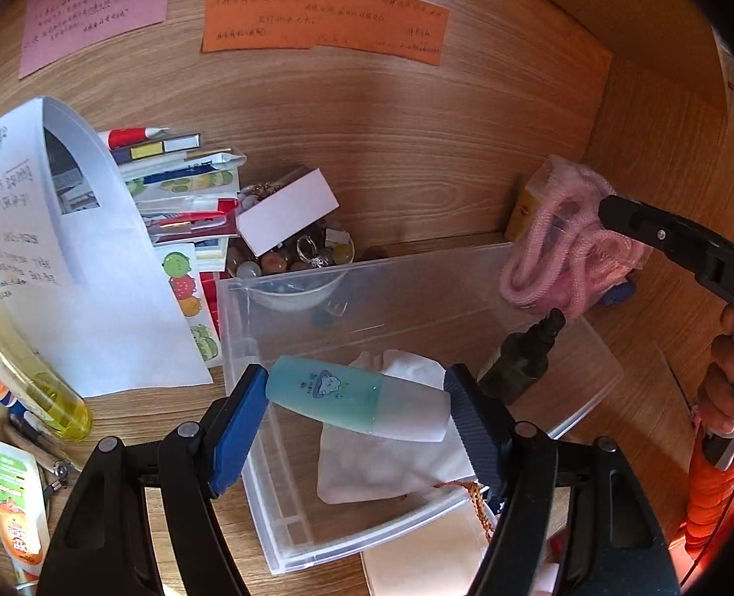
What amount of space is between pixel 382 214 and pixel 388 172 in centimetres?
5.0

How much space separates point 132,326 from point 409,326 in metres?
0.221

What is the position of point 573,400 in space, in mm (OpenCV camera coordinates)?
(199, 99, 231)

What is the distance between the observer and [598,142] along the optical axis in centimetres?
32.9

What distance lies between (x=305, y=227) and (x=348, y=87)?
13.0cm

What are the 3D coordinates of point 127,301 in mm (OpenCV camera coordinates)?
(-132, 3, 130)

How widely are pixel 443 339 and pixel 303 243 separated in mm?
148

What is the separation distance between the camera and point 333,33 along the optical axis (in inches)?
6.76

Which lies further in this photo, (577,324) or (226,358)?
(577,324)

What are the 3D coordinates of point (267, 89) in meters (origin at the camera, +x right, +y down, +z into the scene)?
(-0.078, -0.166, 0.191)

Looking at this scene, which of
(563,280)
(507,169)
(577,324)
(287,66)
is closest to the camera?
(563,280)

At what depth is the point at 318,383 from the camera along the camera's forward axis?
109 millimetres

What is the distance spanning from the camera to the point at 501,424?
7.8cm

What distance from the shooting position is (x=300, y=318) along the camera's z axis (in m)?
0.236

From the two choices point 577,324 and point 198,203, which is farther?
point 577,324

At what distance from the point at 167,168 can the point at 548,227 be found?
223 mm

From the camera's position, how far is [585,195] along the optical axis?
4.86 inches

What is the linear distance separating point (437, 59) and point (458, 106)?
5.9cm

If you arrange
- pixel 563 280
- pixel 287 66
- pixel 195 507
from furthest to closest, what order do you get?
pixel 287 66, pixel 563 280, pixel 195 507

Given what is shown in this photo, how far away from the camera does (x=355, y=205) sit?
0.303 m

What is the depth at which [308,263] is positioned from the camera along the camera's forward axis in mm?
221

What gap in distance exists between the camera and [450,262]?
0.239 metres

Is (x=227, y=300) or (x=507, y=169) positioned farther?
(x=507, y=169)
